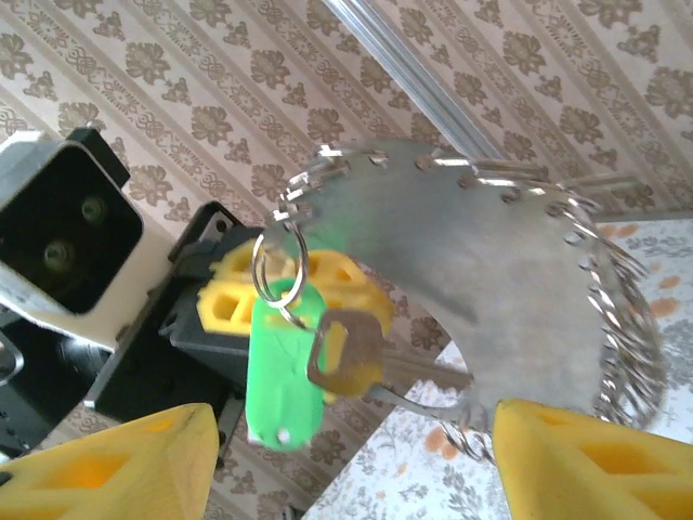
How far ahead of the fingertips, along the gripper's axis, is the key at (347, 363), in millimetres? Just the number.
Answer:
29
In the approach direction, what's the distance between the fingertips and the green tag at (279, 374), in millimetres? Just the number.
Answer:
26
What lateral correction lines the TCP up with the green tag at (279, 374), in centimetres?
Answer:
2.1 left
